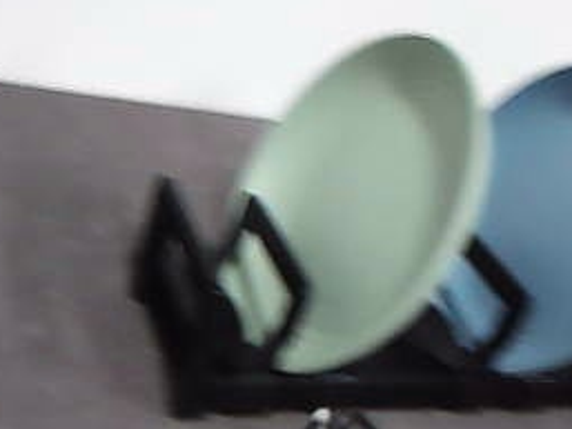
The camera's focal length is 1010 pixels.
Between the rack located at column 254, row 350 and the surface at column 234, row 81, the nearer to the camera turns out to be the rack located at column 254, row 350.
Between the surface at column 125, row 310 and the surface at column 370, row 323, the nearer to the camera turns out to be the surface at column 370, row 323.
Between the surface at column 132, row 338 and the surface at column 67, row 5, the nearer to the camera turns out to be the surface at column 132, row 338.
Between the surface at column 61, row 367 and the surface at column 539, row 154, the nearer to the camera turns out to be the surface at column 61, row 367.
